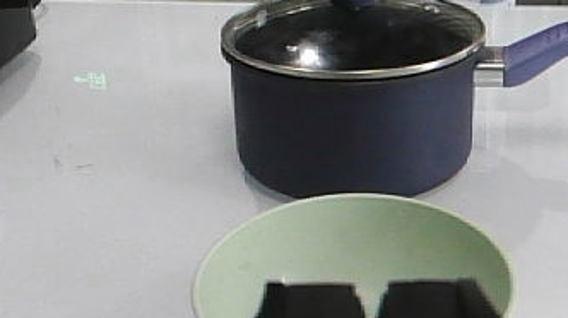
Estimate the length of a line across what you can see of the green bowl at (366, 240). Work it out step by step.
Real size: about 13.5 cm
Opposite edges: (194, 292), (491, 241)
Size in the image = sqrt((491 - 194)^2 + (292 - 241)^2) = 301 px
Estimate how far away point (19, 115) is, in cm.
65.0
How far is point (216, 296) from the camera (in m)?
0.374
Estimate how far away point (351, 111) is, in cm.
49.3
